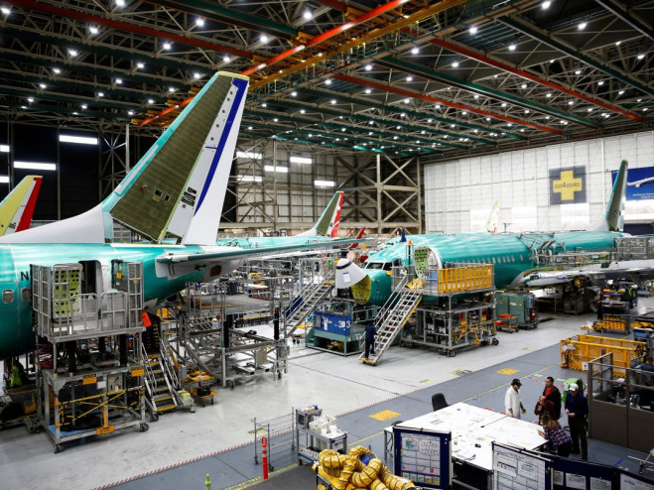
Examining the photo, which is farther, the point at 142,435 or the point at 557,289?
the point at 557,289

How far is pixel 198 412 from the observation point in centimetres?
1538

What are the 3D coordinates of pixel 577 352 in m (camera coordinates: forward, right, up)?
(19.45, 10.57, -4.55)

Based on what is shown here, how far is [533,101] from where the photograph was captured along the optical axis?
4232 cm

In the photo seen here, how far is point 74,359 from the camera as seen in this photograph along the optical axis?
42.7 feet

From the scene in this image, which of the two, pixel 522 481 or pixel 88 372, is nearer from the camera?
pixel 522 481

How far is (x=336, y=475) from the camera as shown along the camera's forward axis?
803 centimetres

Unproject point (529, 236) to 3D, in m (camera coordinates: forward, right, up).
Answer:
(32.58, 14.34, 0.60)

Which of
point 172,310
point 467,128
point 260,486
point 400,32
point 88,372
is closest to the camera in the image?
point 260,486

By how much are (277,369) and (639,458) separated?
12500 mm

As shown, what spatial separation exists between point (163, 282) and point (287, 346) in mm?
6254

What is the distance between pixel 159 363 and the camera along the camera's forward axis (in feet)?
53.7

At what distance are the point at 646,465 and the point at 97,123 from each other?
178 feet

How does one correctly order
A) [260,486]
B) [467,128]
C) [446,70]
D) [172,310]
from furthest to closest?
1. [467,128]
2. [446,70]
3. [172,310]
4. [260,486]

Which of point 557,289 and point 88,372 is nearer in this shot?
point 88,372

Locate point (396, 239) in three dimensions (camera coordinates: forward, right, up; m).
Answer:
(42.94, 6.50, 0.51)

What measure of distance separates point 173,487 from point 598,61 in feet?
118

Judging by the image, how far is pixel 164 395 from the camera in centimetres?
1576

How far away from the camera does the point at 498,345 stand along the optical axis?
79.0 feet

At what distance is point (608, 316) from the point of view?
26.3 meters

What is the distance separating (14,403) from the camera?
591 inches

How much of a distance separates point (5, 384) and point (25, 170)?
37.5 meters

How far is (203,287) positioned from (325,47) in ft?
54.2
